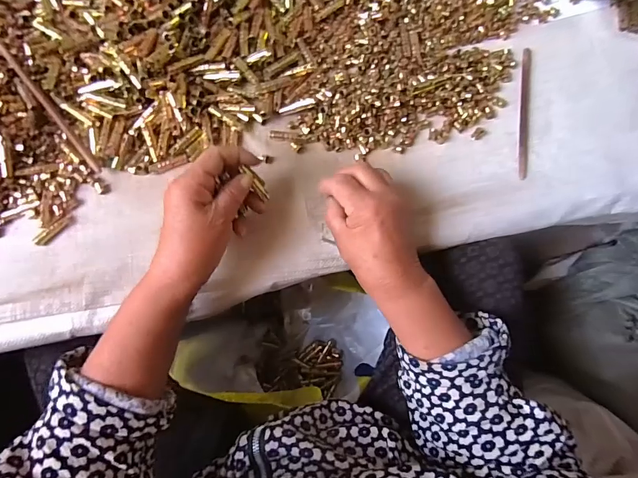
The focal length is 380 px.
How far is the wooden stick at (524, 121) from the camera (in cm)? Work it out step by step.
Endpoints: (526, 48), (522, 179)
True size ≈ 13.6 cm
Size in the image = √((526 - 522)² + (179 - 48)²) = 131 px
Distance from the camera = focal length × true size / size in the image = 380 × 13.6 / 131 = 39.5 cm
